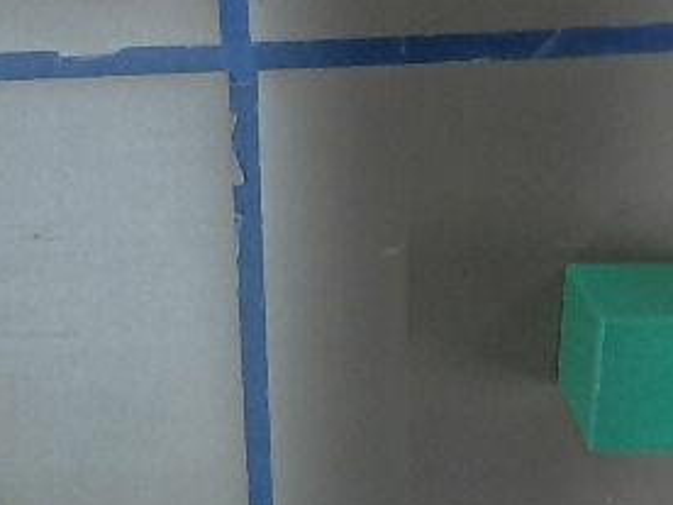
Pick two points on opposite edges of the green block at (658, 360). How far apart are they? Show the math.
Real span ≈ 6.4 cm
Edges: (658, 264), (658, 452)
Span in pixels = 452 − 264 = 188 px
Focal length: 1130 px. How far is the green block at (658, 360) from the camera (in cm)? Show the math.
Depth = focal length × real span / span in pixels = 1130 × 6.4 / 188 = 38.5 cm
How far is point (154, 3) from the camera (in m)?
0.387
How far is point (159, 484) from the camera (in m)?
0.453
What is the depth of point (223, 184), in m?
0.407
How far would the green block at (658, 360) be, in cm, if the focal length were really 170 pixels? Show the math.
Depth = focal length × real span / span in pixels = 170 × 6.4 / 188 = 5.8 cm
